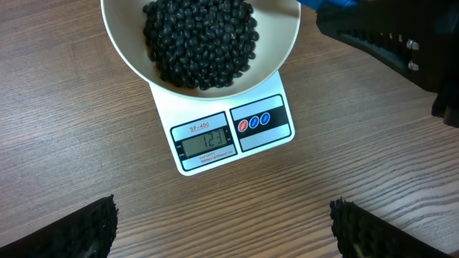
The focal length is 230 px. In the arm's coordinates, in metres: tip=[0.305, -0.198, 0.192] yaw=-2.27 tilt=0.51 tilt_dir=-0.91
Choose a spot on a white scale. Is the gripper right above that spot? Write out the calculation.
White scale: pixel (224, 130)
Where the gripper would land: (211, 163)
Offset right in the image ≈ 0.014 m
Offset up in the image ≈ 0.041 m
Image right, in the arm's axes = (cos(yaw), sin(yaw)) = (cos(-2.27), sin(-2.27)) = (-0.644, -0.765)
Image up, in the arm's axes = (-sin(yaw), cos(yaw)) = (0.765, -0.644)
Move = offset right × image right + offset up × image up = 0.014 × (-0.644, -0.765) + 0.041 × (0.765, -0.644) = (0.022, -0.037) m
Target = tip + move = (0.305, -0.198) + (0.022, -0.037) = (0.327, -0.235) m
Distance to move = √(0.022² + (-0.037)²) = 0.043 m
Lined up (within 0.02 m)? 0.043 ≥ 0.02, so no
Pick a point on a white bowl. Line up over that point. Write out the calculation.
White bowl: pixel (276, 14)
Where the gripper would land: (211, 163)
Offset right in the image ≈ 0.061 m
Offset up in the image ≈ 0.157 m
Image right, in the arm's axes = (cos(yaw), sin(yaw)) = (cos(-2.27), sin(-2.27)) = (-0.644, -0.765)
Image up, in the arm's axes = (-sin(yaw), cos(yaw)) = (0.765, -0.644)
Move = offset right × image right + offset up × image up = 0.061 × (-0.644, -0.765) + 0.157 × (0.765, -0.644) = (0.081, -0.148) m
Target = tip + move = (0.305, -0.198) + (0.081, -0.148) = (0.386, -0.346) m
Distance to move = √(0.081² + (-0.148)²) = 0.169 m
Already lined up (within 0.02 m)? 0.169 ≥ 0.02, so no
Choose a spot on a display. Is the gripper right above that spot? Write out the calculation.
Display: pixel (204, 142)
Where the gripper would land: (211, 163)
Offset right in the image ≈ -0.009 m
Offset up in the image ≈ 0.025 m
Image right, in the arm's axes = (cos(yaw), sin(yaw)) = (cos(-2.27), sin(-2.27)) = (-0.644, -0.765)
Image up, in the arm's axes = (-sin(yaw), cos(yaw)) = (0.765, -0.644)
Move = offset right × image right + offset up × image up = -0.009 × (-0.644, -0.765) + 0.025 × (0.765, -0.644) = (0.025, -0.009) m
Target = tip + move = (0.305, -0.198) + (0.025, -0.009) = (0.330, -0.207) m
Distance to move = √(0.025² + (-0.009)²) = 0.027 m
Lined up (within 0.02 m)? 0.027 ≥ 0.02, so no
